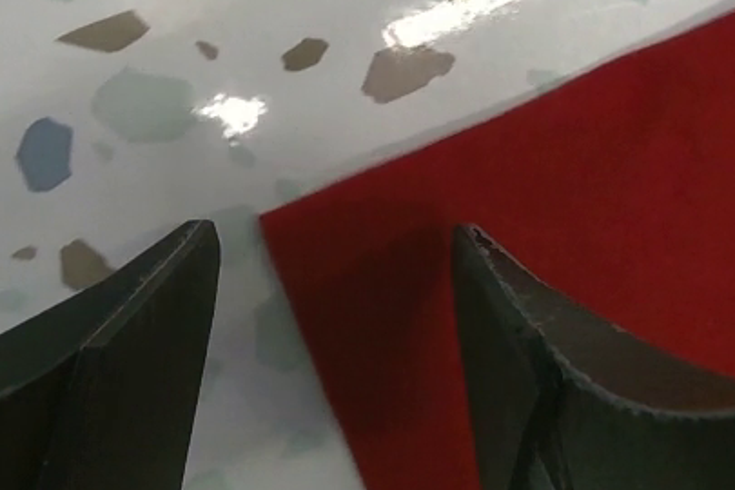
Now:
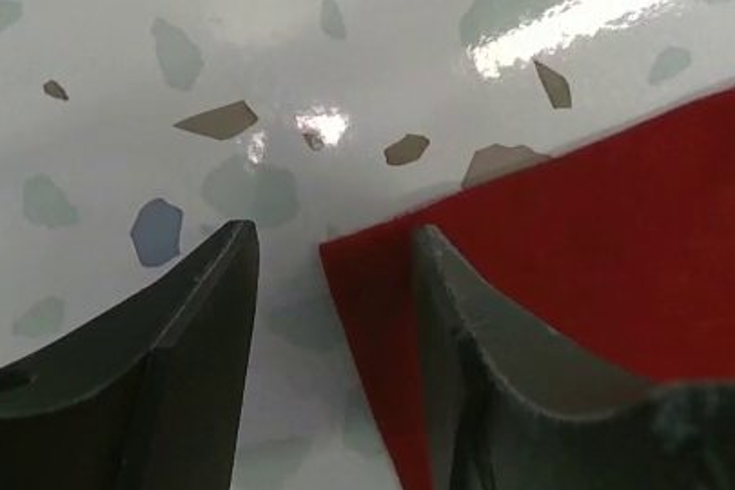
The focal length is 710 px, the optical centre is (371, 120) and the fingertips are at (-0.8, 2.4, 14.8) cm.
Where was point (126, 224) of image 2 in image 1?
[10, 147]
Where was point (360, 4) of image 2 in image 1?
out of view
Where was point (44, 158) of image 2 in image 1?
out of view
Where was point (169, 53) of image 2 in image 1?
out of view
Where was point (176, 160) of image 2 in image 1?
[62, 76]
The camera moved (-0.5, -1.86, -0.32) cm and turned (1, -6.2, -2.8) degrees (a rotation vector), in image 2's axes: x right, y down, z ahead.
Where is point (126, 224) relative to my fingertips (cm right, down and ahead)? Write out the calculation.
Match in image 1: (10, 147)
Lens distortion: small
Corrected for the turn = (10, 147) rotated by (-1, 6.2, 2.8) degrees = (101, 143)
Parallax in y = 143 − 224 = -81 px
Pixels from centre = 143 − 120 = 23 px
Depth = (focal length × move down − pixels from centre × move ahead) ÷ parallax = (710 × (-1.86) − 23 × (-0.32)) ÷ (-81) = (-1320.6 − (-7.36)) ÷ (-81) = -1313.24 ÷ (-81) = 16.2 cm
Right of the camera = (x − centre x) × depth ÷ focal length = (126 − 371) × 16.2 ÷ 710 = -5.6 cm
Down from the camera = (y − centre y) × depth ÷ focal length = (224 − 120) × 16.2 ÷ 710 = 2.4 cm
From the fingertips = (right, down, depth) − fingertips = (-5.6, 2.4, 16.2) − (-0.8, 2.4, 14.8) = (-4.8, 0.0, 1.4) cm
Would the fingertips close on that exact spot? maybe
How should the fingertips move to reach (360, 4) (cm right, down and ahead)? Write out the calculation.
Match in image 1: out of view, so can't triangulate
Estimated depth ≈ 16.0 cm
Right of the camera = (x − centre x) × depth ÷ focal length = (360 − 371) × 16.0 ÷ 710 = -0.2 cm
Down from the camera = (y − centre y) × depth ÷ focal length = (4 − 120) × 16.0 ÷ 710 = -2.6 cm
From the fingertips = (right, down, depth) − fingertips = (-0.2, -2.6, 16.0) − (-0.8, 2.4, 14.8) = (0.6, -5.0, 1.2) cm
Would the fingertips close on that exact spot? no
